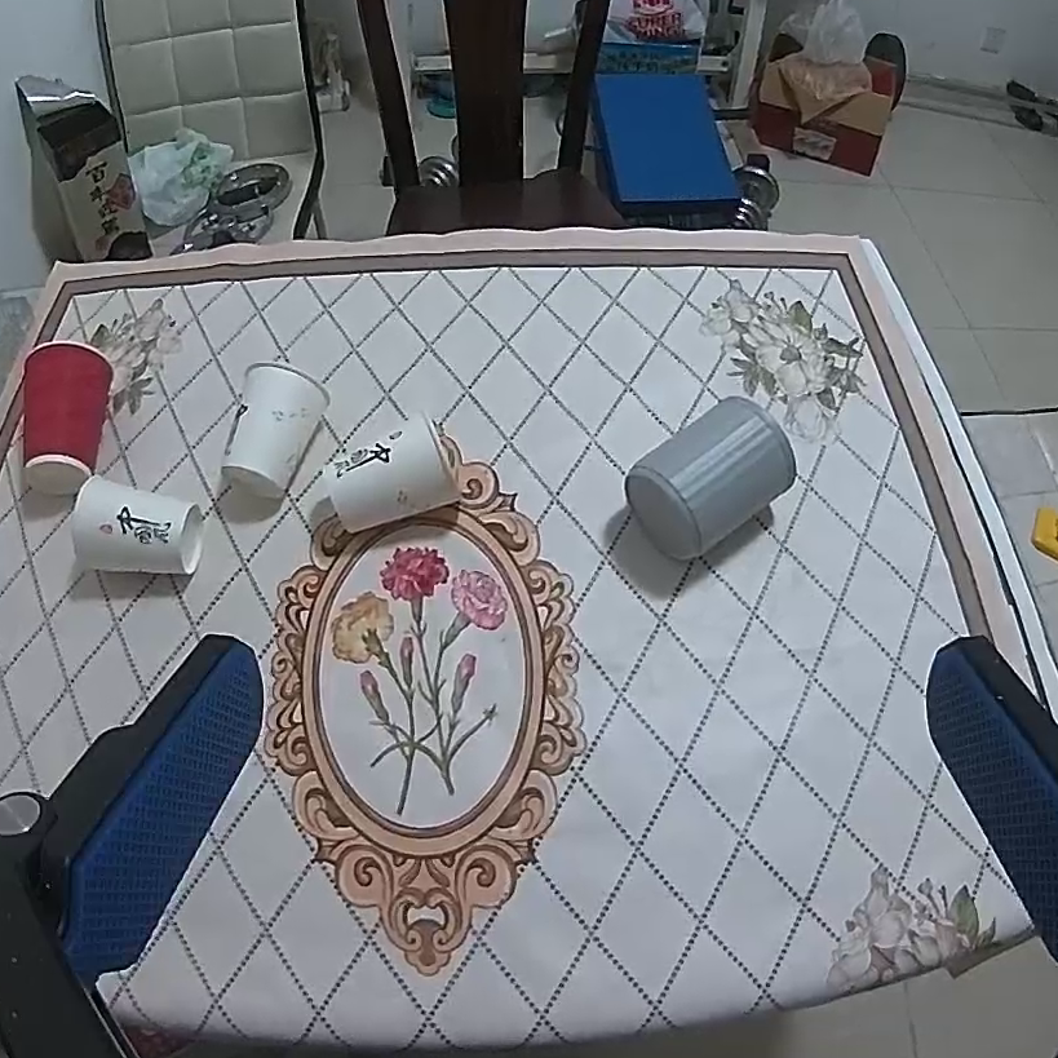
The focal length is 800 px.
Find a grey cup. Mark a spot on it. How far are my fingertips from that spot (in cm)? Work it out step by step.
Where the fingertips would meet: at (599, 633), depth ~ 12.9 cm
Grey cup: at (726, 465), depth ~ 53.6 cm
Ahead = object depth - fingertip depth = 53.6 - 12.9 = 40.7 cm
Right of the fingertips ~ 8.9 cm
Down from the fingertips ~ -0.1 cm
Distance = sqrt(ahead**2 + right**2 + down**2) = sqrt(40.7**2 + 8.9**2 + (-0.1)**2) = 41.7 cm
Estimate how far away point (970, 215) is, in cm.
212.9
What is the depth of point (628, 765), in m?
0.476
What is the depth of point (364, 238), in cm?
183.5
